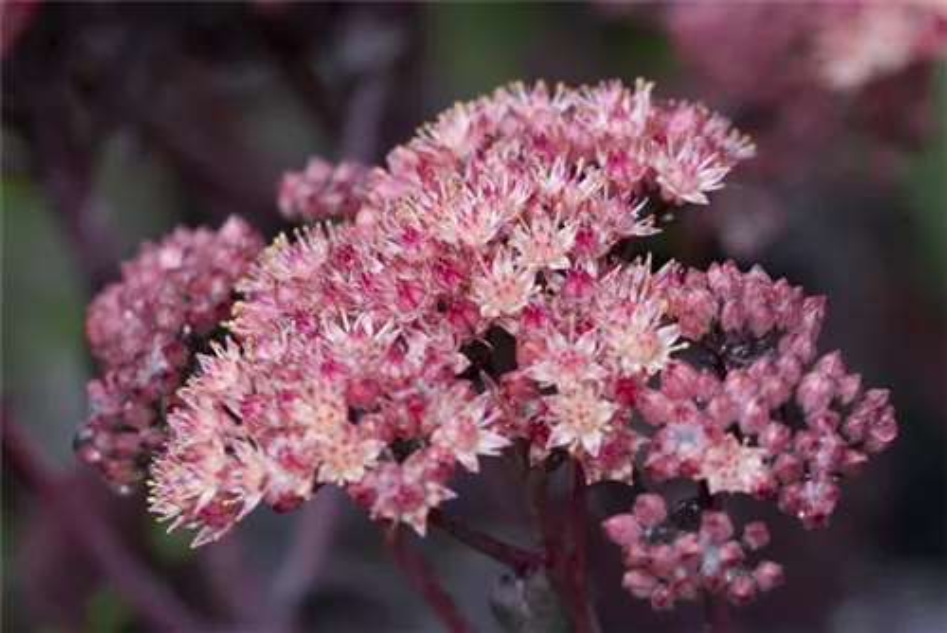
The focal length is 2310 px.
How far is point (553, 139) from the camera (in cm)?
32.2
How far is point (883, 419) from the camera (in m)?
0.299
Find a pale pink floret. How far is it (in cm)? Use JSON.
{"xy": [567, 362], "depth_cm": 28.7}
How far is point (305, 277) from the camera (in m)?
0.310
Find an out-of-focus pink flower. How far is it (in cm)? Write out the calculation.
Location: (154, 340)
Opposite edges: (95, 463), (232, 218)
Apparent span = √((232 - 95)² + (463 - 218)²) = 281 px
Actual span ≈ 4.0 cm
Distance = focal length · actual span / apparent span = 2310 · 4.0 / 281 = 32.9 cm
